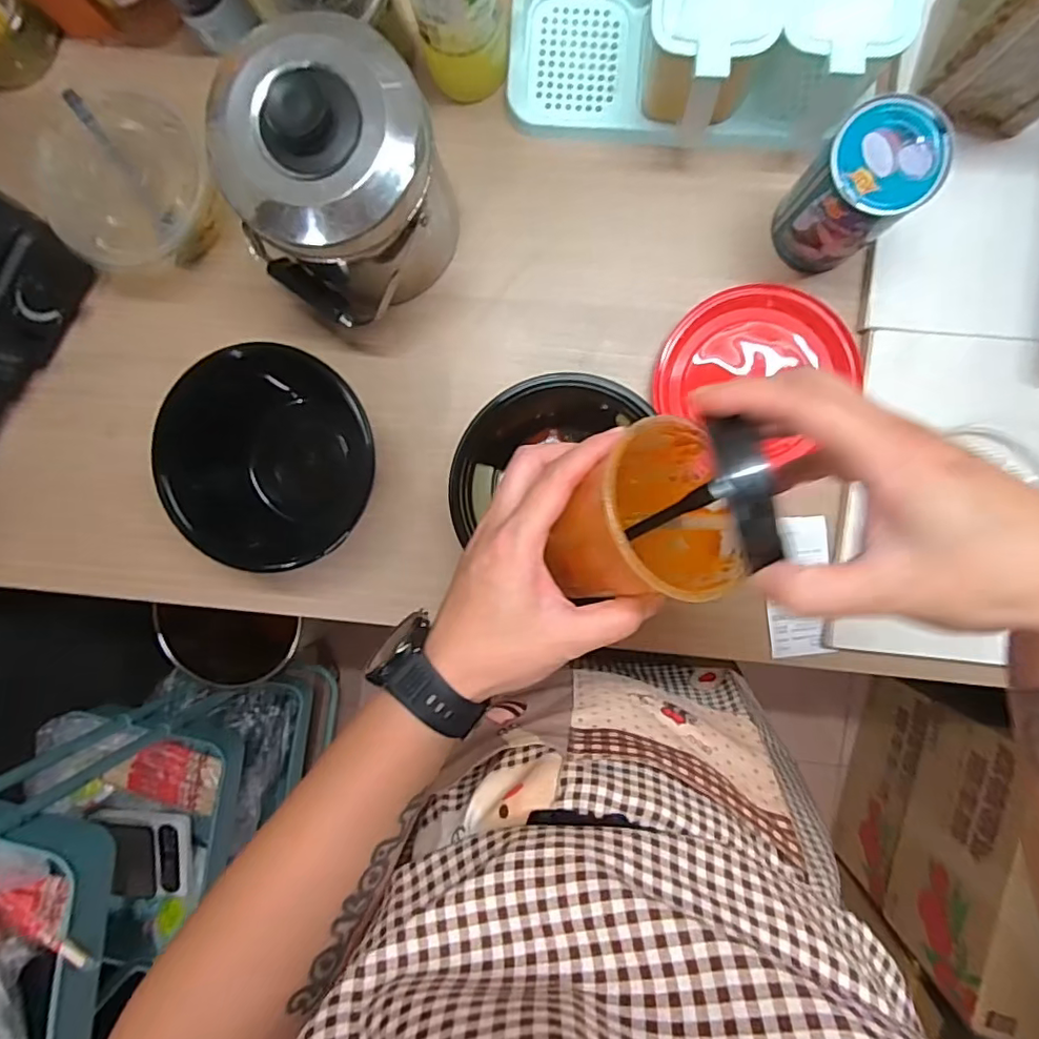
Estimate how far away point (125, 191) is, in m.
0.44
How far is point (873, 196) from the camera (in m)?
0.39
